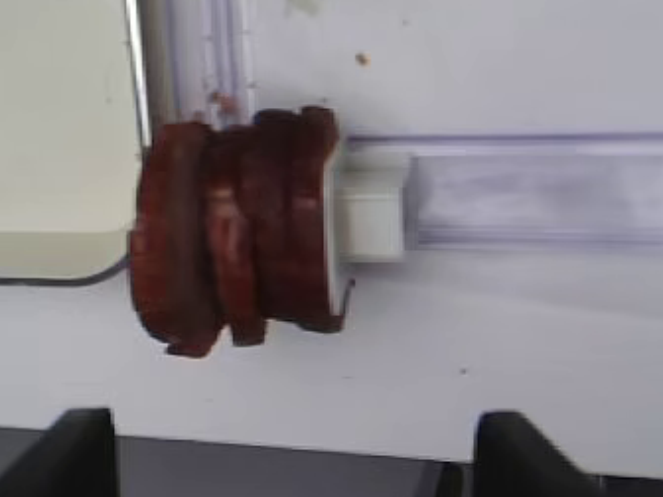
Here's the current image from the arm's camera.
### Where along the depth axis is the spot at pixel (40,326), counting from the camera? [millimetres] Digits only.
324

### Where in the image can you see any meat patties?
(243,253)

